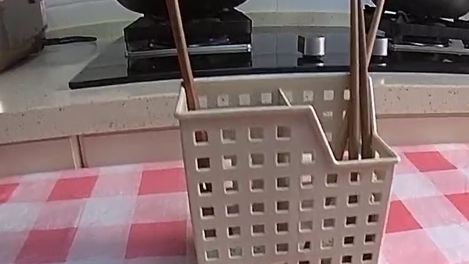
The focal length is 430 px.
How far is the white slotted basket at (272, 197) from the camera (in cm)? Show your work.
Real span ≈ 14.2 cm
Edge pixels: (187, 189), (395, 165)
Apparent span = √((395 - 187)² + (189 - 165)²) = 209 px
Depth = focal length · real span / apparent span = 430 · 14.2 / 209 = 29.2 cm
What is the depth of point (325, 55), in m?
0.65
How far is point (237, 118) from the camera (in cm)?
25.8
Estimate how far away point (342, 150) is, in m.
0.34
